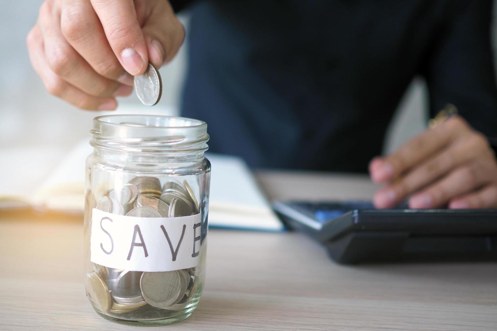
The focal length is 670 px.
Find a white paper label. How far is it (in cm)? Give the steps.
Pixel: (144, 242)
Edge pixels: (90, 239), (199, 244)
Apparent span = √((199 − 90)² + (244 − 239)²) = 109 px
Physical span ≈ 5.8 cm
Distance = focal length × physical span / apparent span = 670 × 5.8 / 109 = 35.7 cm
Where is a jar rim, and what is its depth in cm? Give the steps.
Pixel: (149, 134)
Edge pixels: (90, 132), (208, 136)
Apparent span = √((208 − 90)² + (136 − 132)²) = 118 px
Physical span ≈ 6.4 cm
Distance = focal length × physical span / apparent span = 670 × 6.4 / 118 = 36.3 cm
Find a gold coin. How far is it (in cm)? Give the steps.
Pixel: (99, 291)
Edge pixels: (91, 272), (106, 310)
Apparent span = √((106 − 91)² + (310 − 272)²) = 41 px
Physical span ≈ 2.2 cm
Distance = focal length × physical span / apparent span = 670 × 2.2 / 41 = 36.0 cm
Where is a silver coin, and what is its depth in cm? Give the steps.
Pixel: (149, 85)
Edge pixels: (148, 105), (150, 63)
Apparent span = √((150 − 148)² + (105 − 63)²) = 42 px
Physical span ≈ 2.6 cm
Distance = focal length × physical span / apparent span = 670 × 2.6 / 42 = 41.5 cm
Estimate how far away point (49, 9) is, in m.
0.445
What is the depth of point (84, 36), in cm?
40.2
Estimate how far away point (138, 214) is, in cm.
35.3
